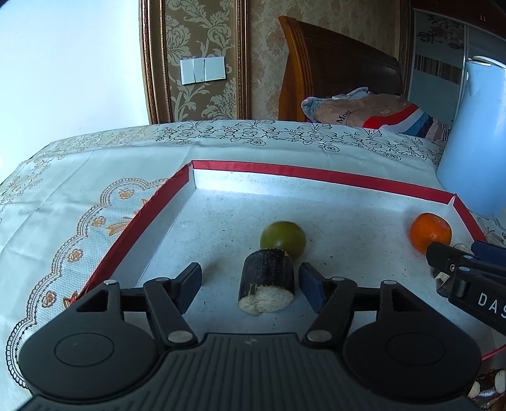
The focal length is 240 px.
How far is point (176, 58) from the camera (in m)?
0.62
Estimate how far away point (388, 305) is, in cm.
7.2
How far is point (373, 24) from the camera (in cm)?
127.1
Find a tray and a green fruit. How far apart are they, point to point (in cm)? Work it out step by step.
Tray: at (316, 177), depth ≈ 23.1 cm
Green fruit: at (283, 239), depth ≈ 16.3 cm
Gap across the image ≈ 6.9 cm
Depth gap = 23.1 - 16.3 = 6.8 cm
Total distance = √(gap across the image² + depth gap²) = √(6.9² + 6.8²) = 9.7 cm
